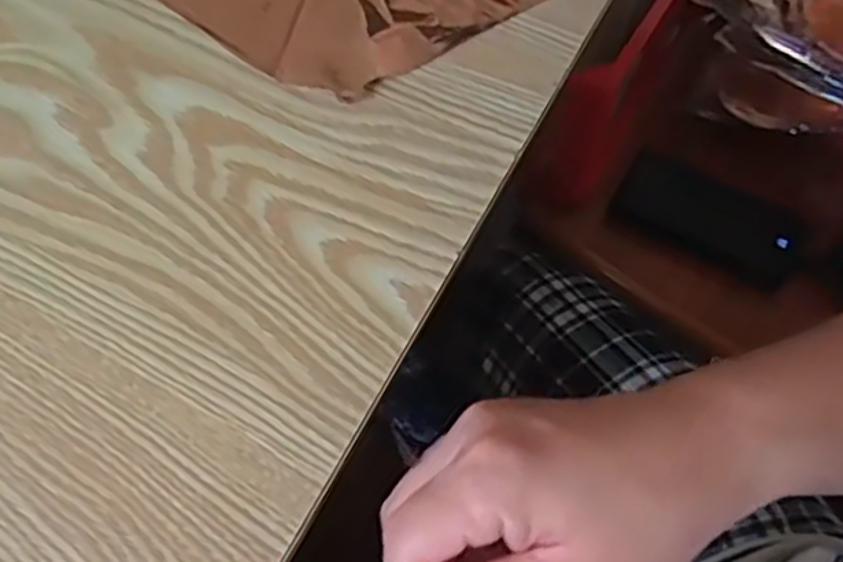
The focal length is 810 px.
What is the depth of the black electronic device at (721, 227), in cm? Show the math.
Edge pixels: (624, 177), (800, 261)
Actual span ≈ 17.0 cm
Span in the image = sqrt((800 - 624)^2 + (261 - 177)^2) = 195 px
Depth = focal length * actual span / span in the image = 810 * 17.0 / 195 = 70.6 cm
